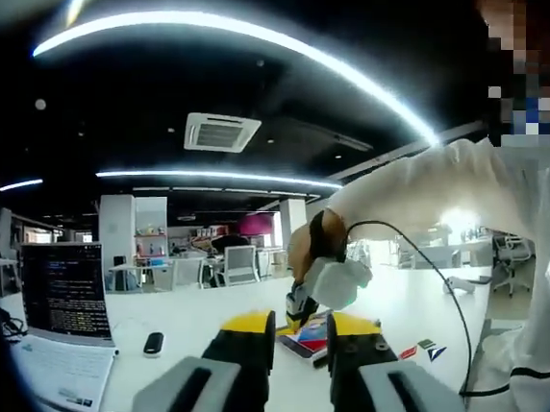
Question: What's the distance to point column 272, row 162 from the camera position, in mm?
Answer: Somewhere near 3995 mm.

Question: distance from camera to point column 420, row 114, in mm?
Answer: Somewhere near 2365 mm.

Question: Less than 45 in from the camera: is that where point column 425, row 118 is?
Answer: nope

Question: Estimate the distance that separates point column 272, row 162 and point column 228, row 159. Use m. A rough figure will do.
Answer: ~0.89 m

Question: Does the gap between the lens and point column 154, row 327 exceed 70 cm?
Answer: nope

